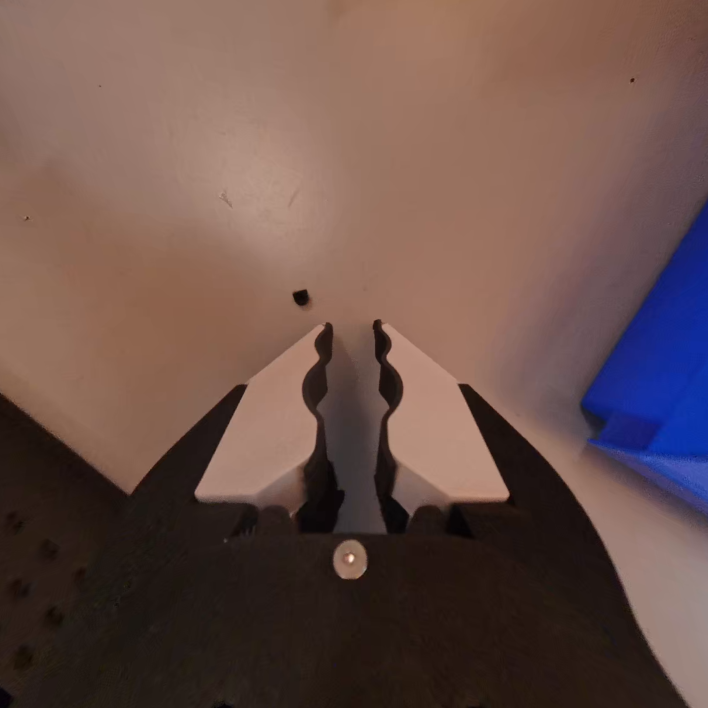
Could you figure out which of the spot at pixel x=691, y=441 and the spot at pixel x=361, y=189 is farther away?
The spot at pixel x=361, y=189
Could you figure out which of the spot at pixel x=699, y=261 and the spot at pixel x=638, y=508 is farther away?
The spot at pixel x=638, y=508
Depth to the spot at pixel x=198, y=317, please. I need it in centimeters. No need to be exact.
16 cm
I want to know how far the spot at pixel x=650, y=211 is from the camera. I need it in centimeters. No need to be exact.
16 cm
Tell me the distance between the camera and the spot at pixel x=274, y=330. I need it in centimeters. No need to be exact.
16 cm
Between the spot at pixel x=691, y=441 and the spot at pixel x=650, y=211, how far is it? I need it in centimeters. No need to be exact.
13 cm
